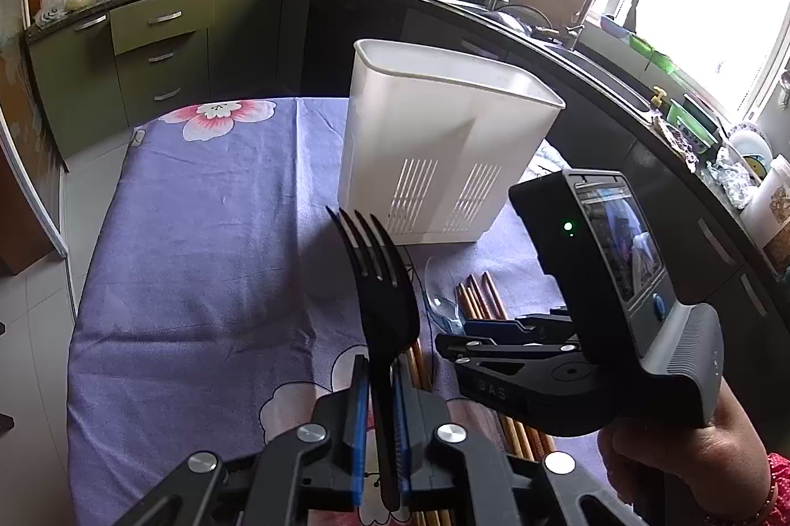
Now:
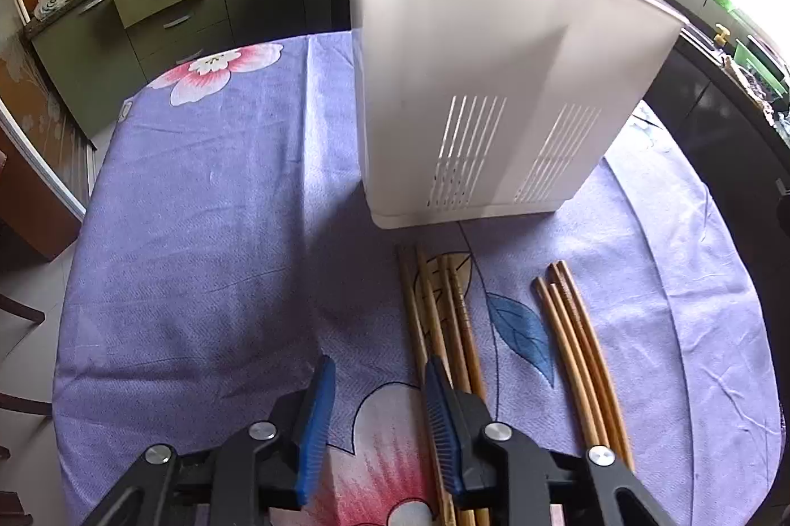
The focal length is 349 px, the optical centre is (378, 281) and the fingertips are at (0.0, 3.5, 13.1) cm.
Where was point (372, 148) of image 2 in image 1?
[351, 194]
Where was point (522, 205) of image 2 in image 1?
[449, 234]
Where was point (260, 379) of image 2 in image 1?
[264, 340]
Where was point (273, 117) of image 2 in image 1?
[271, 162]
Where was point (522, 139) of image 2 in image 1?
[447, 187]
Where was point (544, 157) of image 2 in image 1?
[463, 199]
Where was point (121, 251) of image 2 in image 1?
[146, 246]
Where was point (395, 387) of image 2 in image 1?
[360, 348]
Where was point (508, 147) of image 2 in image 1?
[438, 193]
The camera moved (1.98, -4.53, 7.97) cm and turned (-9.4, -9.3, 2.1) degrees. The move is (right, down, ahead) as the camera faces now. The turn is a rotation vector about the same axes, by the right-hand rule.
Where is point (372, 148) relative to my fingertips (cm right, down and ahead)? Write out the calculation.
Same point in image 1: (351, 194)
Lens distortion: small
With the camera's turn undone = (351, 194) rotated by (9.4, 9.3, -2.1) degrees = (404, 130)
Parallax in x = 404 − 372 = 32 px
Pixels from centre = 404 − 378 = 26 px
Depth = (focal length × move right − pixels from centre × move ahead) / parallax = (349 × 1.98 − 26 × 7.97) / 32 = (691.02 − 207.22) / 32 = 483.8 / 32 = 15.1 cm
Right of the camera ≈ -0.3 cm
Down from the camera ≈ -6.1 cm
From the fingertips = (right, down, depth) − fingertips = (-0.3, -6.1, 15.1) − (0.0, 3.5, 13.1) = (-0.3, -9.6, 2.0) cm
Between the fingers? no
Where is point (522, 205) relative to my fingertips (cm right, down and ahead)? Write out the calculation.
Same point in image 1: (449, 234)
Lens distortion: too large to triangulate
Estimated depth ≈ 19.7 cm
Right of the camera ≈ 8.8 cm
Down from the camera ≈ -4.7 cm
From the fingertips = (right, down, depth) − fingertips = (8.8, -4.7, 19.7) − (0.0, 3.5, 13.1) = (8.8, -8.2, 6.6) cm
Between the fingers? no
